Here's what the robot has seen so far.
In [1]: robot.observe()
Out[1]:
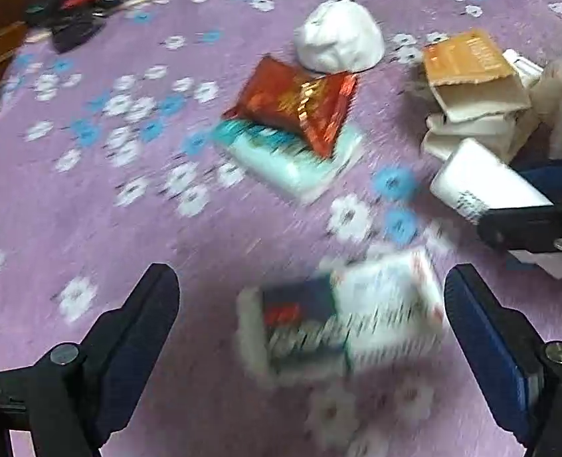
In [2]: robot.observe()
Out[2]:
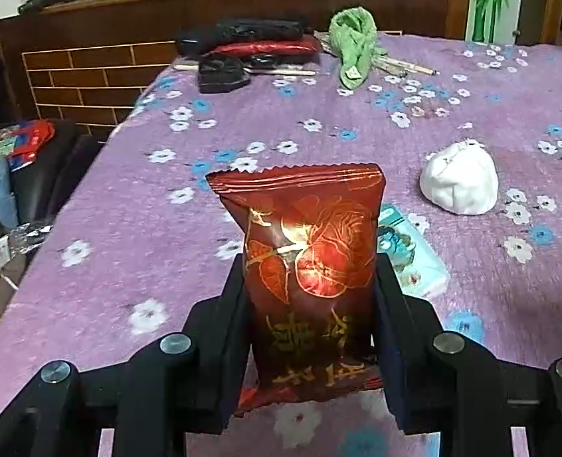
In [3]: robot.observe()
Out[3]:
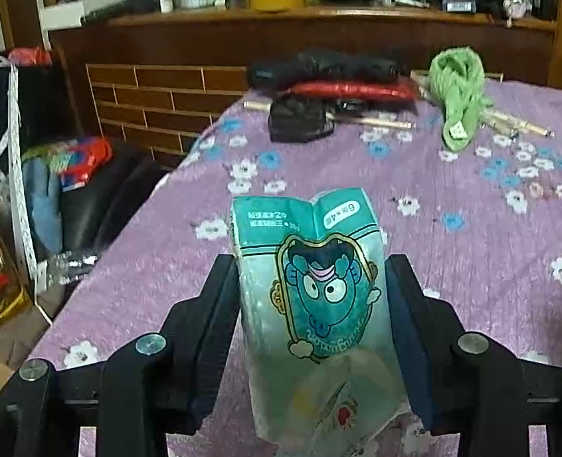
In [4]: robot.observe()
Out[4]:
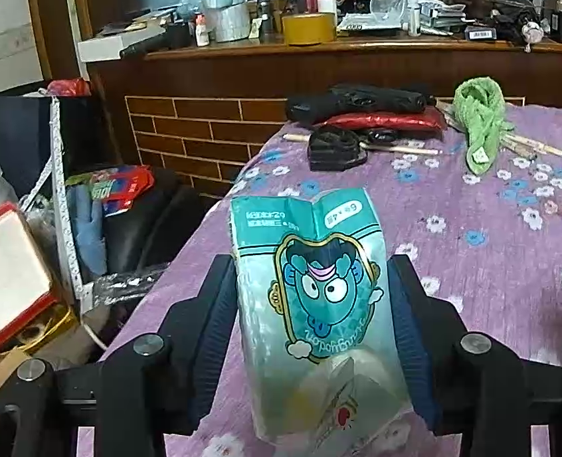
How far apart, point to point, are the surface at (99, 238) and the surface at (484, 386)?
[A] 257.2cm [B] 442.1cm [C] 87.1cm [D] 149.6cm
C

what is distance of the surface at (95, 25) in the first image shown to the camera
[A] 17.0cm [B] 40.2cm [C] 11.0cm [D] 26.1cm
B

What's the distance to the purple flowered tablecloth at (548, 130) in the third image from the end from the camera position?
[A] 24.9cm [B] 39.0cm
B

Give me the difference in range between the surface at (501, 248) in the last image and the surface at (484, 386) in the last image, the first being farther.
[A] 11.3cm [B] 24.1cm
B

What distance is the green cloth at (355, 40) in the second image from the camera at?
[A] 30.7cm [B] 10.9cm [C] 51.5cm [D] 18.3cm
C

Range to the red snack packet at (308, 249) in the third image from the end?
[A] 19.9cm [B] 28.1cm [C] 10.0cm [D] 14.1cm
C

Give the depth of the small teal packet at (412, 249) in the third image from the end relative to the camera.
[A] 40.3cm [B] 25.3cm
B

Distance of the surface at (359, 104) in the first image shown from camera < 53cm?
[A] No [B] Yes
B

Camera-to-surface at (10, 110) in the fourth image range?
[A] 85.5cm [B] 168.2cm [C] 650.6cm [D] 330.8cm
A

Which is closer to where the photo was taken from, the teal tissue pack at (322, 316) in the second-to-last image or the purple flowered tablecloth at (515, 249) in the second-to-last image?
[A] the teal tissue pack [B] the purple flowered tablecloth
A

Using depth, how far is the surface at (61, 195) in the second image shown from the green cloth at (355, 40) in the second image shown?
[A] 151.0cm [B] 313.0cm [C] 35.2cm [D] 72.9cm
D

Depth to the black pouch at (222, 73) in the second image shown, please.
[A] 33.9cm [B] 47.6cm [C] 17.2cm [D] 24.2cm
B

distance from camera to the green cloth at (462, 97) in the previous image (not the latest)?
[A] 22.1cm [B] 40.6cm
B

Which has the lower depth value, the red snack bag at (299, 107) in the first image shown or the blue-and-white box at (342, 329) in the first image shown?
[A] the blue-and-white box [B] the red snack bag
A

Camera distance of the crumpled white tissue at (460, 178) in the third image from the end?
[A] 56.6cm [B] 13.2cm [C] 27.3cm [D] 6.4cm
C

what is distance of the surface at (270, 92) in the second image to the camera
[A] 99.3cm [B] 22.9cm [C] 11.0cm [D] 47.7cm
D

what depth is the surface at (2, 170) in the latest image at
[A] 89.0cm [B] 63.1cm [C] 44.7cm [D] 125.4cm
A

